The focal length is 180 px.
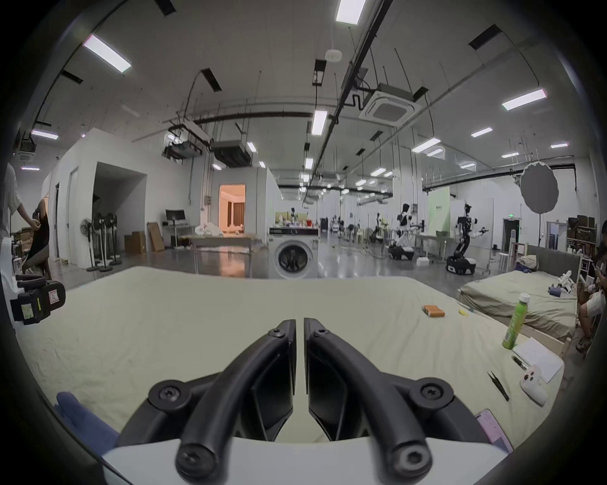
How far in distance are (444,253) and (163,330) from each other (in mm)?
5877

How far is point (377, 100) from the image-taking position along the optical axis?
2.493m

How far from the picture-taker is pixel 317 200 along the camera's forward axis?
8.216 meters

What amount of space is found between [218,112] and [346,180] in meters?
6.460

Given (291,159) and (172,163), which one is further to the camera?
(291,159)

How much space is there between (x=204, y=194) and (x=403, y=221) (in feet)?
22.657

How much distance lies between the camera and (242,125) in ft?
21.628

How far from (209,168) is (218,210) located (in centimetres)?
176.0

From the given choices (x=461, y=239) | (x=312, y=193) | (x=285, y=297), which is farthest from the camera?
(x=312, y=193)

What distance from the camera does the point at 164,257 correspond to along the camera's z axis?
12.211 ft

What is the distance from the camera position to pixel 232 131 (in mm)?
6835

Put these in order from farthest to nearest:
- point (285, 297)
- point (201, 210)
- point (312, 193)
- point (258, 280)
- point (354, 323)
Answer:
point (312, 193), point (201, 210), point (258, 280), point (285, 297), point (354, 323)

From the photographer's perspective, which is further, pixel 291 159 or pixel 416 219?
pixel 291 159

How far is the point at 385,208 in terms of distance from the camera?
7951mm

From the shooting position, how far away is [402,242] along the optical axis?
460.1cm

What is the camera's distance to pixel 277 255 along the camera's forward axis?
6.901ft

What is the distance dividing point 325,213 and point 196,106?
716.4cm

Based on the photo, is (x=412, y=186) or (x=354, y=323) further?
(x=412, y=186)

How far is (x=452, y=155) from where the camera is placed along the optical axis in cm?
658.0

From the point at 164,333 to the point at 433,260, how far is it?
18.480ft

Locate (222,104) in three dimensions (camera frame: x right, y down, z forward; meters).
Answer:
(-2.908, -4.987, 4.749)

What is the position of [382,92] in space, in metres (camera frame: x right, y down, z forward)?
(1.397, -2.670, 2.256)

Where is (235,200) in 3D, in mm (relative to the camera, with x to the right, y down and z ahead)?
(-2894, -1794, 7084)
